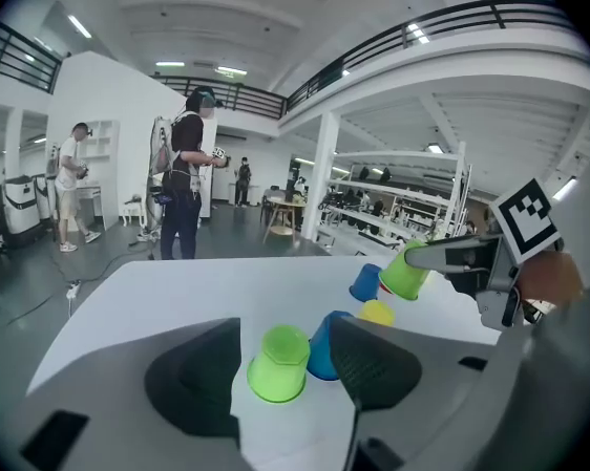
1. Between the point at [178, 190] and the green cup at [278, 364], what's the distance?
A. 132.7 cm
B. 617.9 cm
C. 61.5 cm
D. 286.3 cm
A. 132.7 cm
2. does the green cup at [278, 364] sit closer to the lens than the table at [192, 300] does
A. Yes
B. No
A. Yes
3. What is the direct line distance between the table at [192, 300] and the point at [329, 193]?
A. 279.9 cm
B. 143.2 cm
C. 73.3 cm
A. 279.9 cm
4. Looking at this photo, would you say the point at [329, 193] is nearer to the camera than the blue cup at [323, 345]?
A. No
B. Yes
A. No
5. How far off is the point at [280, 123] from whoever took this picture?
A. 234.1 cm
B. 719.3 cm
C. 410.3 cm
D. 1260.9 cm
C. 410.3 cm
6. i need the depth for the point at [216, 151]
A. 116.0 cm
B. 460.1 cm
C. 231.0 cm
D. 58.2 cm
A. 116.0 cm
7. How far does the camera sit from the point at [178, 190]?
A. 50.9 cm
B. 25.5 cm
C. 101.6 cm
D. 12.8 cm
C. 101.6 cm
